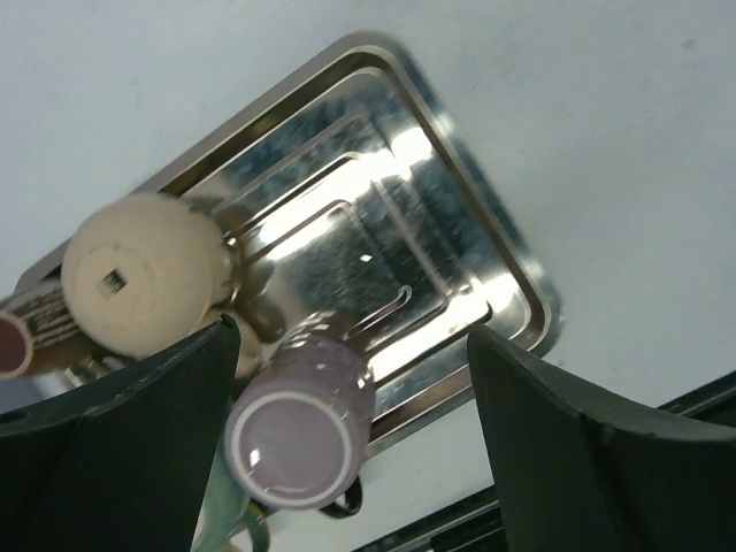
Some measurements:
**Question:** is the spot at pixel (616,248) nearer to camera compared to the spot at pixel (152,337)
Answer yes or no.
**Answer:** No.

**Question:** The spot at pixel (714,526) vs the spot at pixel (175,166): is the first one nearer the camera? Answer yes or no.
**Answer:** Yes.

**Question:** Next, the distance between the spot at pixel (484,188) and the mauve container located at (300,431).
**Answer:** Roughly 201mm in a straight line.

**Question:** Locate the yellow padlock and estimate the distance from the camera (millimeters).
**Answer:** This photo doesn't show any yellow padlock.

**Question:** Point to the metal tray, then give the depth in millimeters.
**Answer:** (506,265), 321mm

